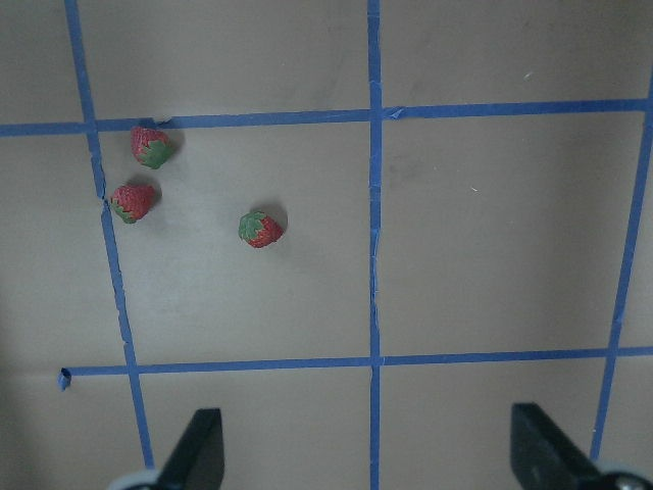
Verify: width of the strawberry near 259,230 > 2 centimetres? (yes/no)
yes
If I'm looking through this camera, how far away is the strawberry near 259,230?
39.7 centimetres
